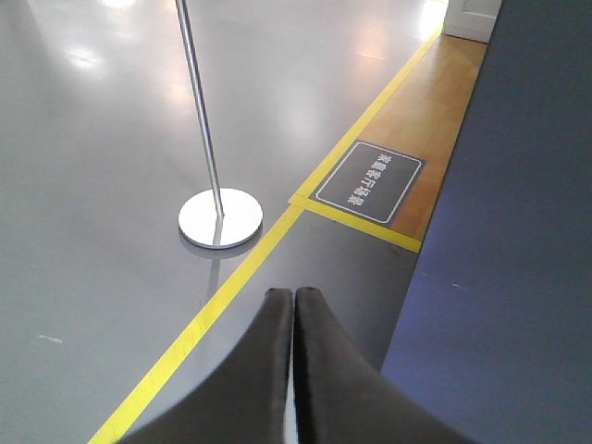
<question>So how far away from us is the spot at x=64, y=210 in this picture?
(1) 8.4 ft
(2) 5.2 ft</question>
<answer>2</answer>
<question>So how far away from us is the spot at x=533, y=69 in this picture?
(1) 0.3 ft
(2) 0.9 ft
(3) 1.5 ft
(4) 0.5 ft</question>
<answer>3</answer>
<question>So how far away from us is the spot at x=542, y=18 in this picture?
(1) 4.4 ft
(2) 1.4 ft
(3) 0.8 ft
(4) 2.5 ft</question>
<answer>2</answer>
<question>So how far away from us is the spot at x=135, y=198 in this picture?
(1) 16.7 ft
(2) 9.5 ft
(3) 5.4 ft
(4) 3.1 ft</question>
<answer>3</answer>
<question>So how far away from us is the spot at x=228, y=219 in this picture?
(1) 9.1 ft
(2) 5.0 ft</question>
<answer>2</answer>
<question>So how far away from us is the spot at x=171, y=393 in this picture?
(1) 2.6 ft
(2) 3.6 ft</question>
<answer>2</answer>
